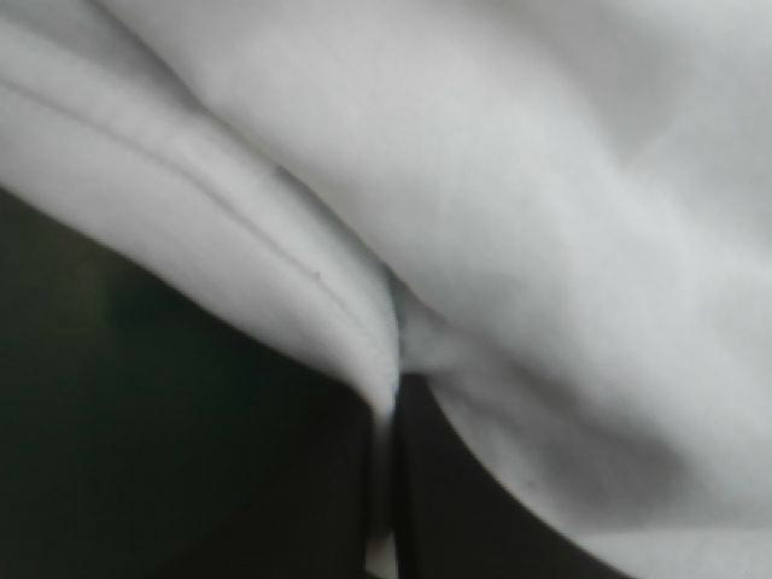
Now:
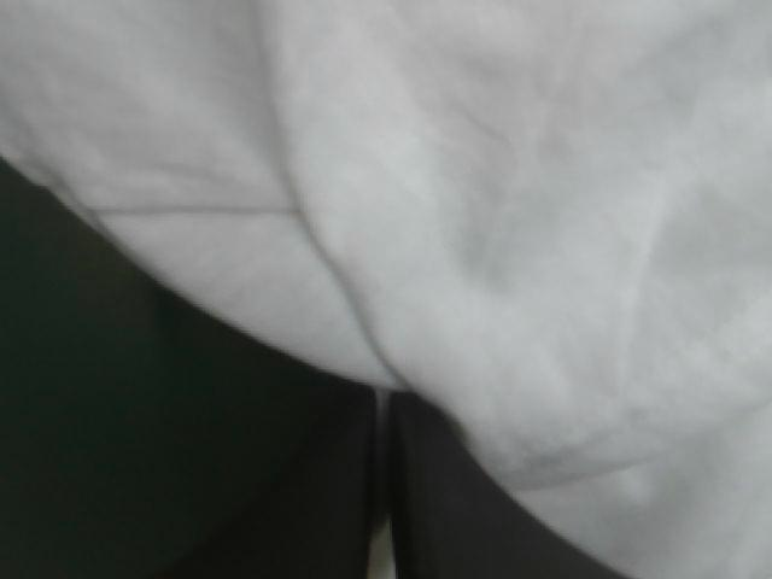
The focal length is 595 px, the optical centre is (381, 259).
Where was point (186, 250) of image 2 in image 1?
out of view
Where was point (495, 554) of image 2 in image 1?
on the gripper
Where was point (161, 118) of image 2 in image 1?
out of view
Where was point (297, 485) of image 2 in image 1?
on the gripper
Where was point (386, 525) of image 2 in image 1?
on the gripper
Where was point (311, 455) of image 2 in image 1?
on the gripper
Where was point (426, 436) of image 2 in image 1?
on the gripper
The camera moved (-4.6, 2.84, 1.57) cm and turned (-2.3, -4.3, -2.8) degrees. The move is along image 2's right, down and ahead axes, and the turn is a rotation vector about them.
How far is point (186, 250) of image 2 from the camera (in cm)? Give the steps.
Same point in image 1: out of view, so can't triangulate
Depth ≈ 9.3 cm
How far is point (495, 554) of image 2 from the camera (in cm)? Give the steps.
Same point in image 1: it moves with the camera, so can't triangulate
Depth ≈ 6.2 cm
